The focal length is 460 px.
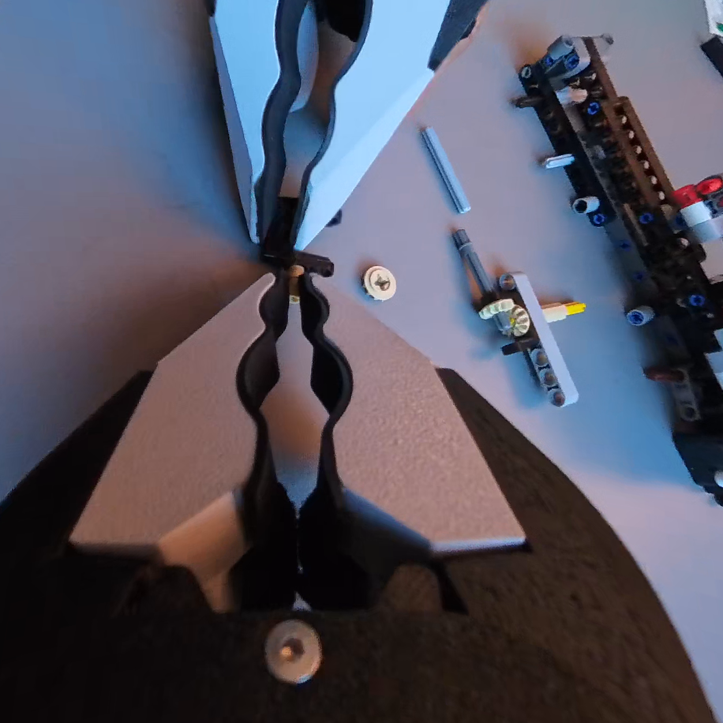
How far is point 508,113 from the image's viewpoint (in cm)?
22.6

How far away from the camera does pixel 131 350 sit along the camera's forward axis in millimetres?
127

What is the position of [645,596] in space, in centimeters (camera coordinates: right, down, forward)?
(3.4, 2.9, 6.6)

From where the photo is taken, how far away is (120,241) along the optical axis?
5.14 inches

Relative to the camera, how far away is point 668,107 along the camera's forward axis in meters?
0.292

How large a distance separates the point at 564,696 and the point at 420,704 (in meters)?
0.014

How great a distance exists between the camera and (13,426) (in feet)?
0.360

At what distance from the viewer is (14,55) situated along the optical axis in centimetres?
12.5

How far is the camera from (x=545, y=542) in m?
0.070

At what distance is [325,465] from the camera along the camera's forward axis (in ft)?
0.253

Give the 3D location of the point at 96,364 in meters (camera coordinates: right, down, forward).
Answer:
(-0.075, 0.001, 0.121)

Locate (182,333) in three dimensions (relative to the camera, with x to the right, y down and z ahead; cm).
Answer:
(-5.5, -0.9, 13.4)

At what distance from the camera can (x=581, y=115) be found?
249 millimetres

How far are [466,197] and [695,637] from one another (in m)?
0.192
